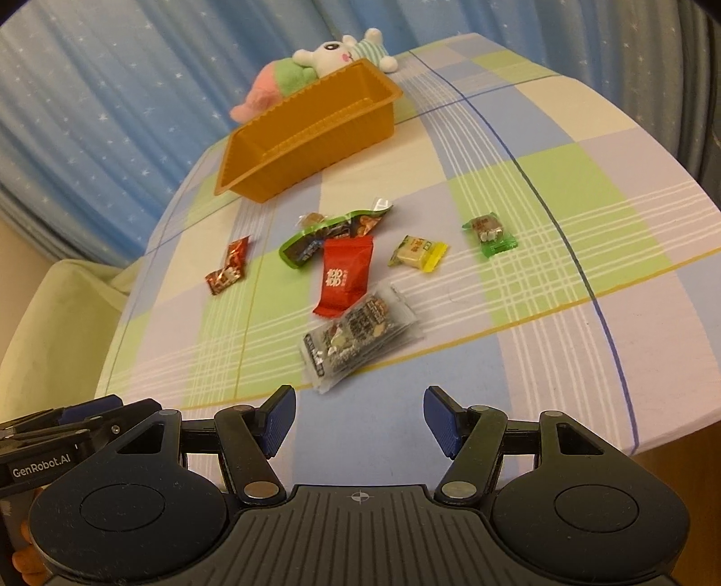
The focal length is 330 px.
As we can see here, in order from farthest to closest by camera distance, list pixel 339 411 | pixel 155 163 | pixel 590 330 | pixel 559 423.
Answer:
1. pixel 155 163
2. pixel 339 411
3. pixel 590 330
4. pixel 559 423

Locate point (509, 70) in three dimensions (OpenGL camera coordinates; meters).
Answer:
(0.234, 0.377, -0.390)

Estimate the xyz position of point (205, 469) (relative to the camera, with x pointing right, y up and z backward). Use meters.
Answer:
(-0.132, -0.134, -0.244)

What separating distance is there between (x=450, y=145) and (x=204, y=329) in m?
0.348

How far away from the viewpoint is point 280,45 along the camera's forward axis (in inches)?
27.84

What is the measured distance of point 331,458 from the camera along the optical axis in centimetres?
21.3

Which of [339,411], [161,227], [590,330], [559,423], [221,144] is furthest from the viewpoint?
[221,144]

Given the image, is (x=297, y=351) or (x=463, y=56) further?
(x=463, y=56)

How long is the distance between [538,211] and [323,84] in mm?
427

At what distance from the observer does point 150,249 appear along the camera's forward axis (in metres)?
0.589

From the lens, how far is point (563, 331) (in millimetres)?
187

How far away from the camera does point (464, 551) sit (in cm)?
4.1

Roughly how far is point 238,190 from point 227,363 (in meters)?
0.240

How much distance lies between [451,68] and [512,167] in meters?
0.342

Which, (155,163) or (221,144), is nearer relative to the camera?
(221,144)

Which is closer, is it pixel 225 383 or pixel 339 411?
pixel 339 411

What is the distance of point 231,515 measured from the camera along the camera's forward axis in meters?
0.051

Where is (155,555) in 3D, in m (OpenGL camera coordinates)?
(-0.032, -0.038, -0.035)

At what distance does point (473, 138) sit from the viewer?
331 millimetres

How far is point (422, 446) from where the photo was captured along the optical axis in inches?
7.56

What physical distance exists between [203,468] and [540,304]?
11.55 inches

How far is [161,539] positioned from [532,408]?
0.624 feet

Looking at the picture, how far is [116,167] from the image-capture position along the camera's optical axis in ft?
2.870
